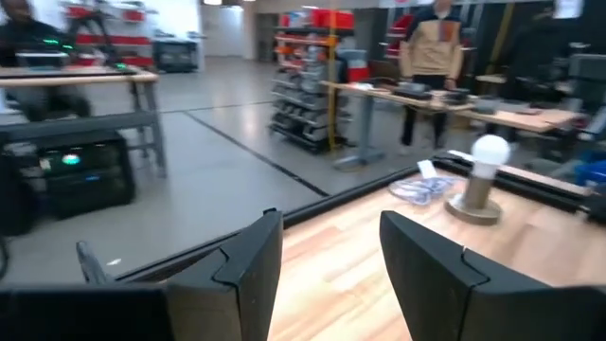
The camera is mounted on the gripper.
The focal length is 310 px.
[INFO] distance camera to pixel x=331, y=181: 2.62m.
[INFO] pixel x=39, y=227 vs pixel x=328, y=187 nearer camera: Pixel x=39, y=227.
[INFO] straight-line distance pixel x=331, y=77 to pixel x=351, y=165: 0.87m.
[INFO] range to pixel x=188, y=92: 4.90m.
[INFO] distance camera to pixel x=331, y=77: 2.62m.
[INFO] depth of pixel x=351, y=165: 3.01m.
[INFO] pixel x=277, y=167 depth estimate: 2.81m.
